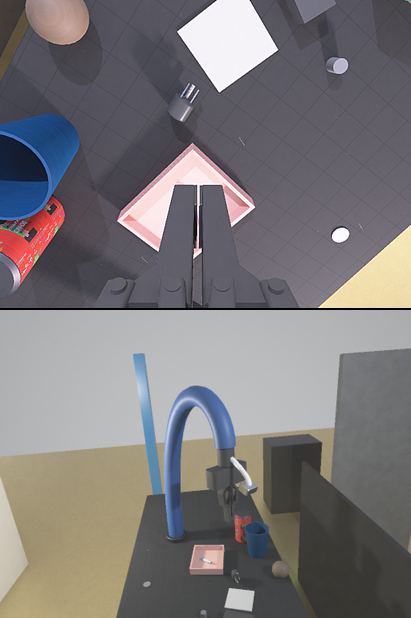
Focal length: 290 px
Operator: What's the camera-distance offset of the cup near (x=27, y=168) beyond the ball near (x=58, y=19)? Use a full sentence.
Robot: Taking the ball near (x=58, y=19) as the reference, the cup near (x=27, y=168) is farther away by 0.073 metres.
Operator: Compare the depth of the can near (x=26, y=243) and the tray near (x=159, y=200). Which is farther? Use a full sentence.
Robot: Between the can near (x=26, y=243) and the tray near (x=159, y=200), the one lying at greater depth is the tray.
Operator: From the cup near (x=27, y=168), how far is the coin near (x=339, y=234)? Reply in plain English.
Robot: Straight-line distance, the cup near (x=27, y=168) to the coin near (x=339, y=234): 0.435 metres.
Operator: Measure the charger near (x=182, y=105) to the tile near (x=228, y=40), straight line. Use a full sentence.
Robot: Measured in 3D, the distance from the charger near (x=182, y=105) to the tile near (x=228, y=40) is 0.092 metres.
